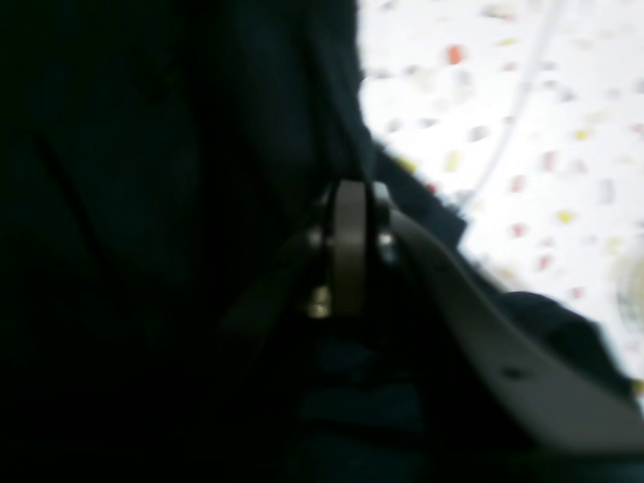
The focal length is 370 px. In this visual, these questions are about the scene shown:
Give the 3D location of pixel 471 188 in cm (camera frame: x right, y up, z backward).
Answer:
(8.3, 2.9, -19.5)

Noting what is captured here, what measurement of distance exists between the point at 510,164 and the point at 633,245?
89mm

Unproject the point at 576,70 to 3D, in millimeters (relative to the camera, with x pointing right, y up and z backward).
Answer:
(149, 100, -199)

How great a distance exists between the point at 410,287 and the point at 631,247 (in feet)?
0.651

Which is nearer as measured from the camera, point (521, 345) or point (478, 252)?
point (521, 345)

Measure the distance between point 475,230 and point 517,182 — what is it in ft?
0.122

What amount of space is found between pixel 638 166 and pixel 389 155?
5.95 inches

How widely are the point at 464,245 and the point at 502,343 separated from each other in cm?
14.1

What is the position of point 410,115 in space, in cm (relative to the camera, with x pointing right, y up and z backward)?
(4.9, 6.8, -19.5)

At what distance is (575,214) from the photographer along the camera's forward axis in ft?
0.644

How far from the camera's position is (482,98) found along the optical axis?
0.197m

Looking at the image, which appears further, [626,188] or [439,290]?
[626,188]

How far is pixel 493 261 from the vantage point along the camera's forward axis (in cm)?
19.3

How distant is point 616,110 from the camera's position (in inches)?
7.84

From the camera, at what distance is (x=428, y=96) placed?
0.196 meters

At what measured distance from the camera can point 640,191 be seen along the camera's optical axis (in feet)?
0.649

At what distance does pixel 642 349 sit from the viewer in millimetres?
193

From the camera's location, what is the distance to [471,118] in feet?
0.644

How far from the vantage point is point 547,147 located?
0.647 ft

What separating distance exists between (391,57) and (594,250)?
15.8 centimetres

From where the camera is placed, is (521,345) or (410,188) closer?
(521,345)
